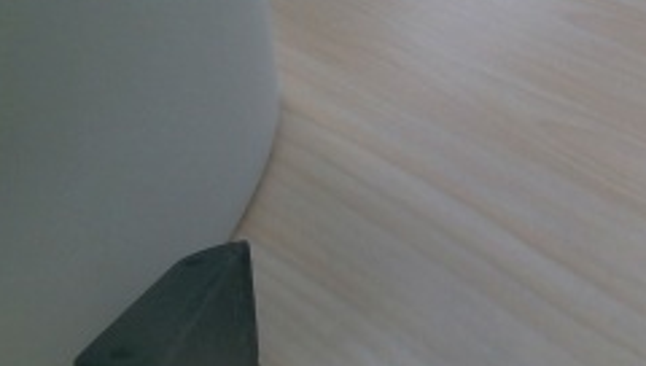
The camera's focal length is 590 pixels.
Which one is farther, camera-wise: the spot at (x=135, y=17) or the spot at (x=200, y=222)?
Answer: Checking the spot at (x=135, y=17) against the spot at (x=200, y=222), the farther from the camera turns out to be the spot at (x=200, y=222).
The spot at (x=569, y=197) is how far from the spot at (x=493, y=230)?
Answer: The actual distance between the spot at (x=493, y=230) and the spot at (x=569, y=197) is close to 3.1cm.
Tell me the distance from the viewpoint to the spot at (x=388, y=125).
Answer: The photo places the spot at (x=388, y=125) at a depth of 22.7cm.
